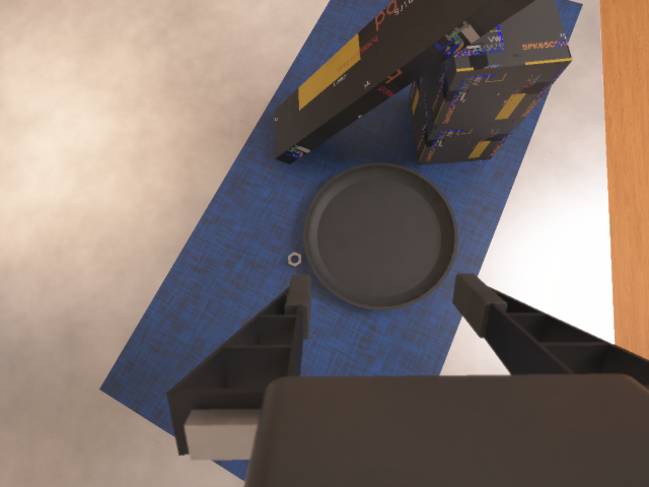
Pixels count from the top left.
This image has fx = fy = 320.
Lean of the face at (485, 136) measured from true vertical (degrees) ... 0°
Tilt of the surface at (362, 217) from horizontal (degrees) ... 0°
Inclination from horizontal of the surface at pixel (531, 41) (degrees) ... 0°
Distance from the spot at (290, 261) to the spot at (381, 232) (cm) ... 9.4 centimeters
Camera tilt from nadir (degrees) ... 15°
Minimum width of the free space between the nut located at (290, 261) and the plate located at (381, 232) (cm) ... 0.7 centimeters
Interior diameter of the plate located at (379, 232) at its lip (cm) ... 14.1 centimeters
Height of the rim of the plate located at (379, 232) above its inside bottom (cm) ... 1.0 centimeters
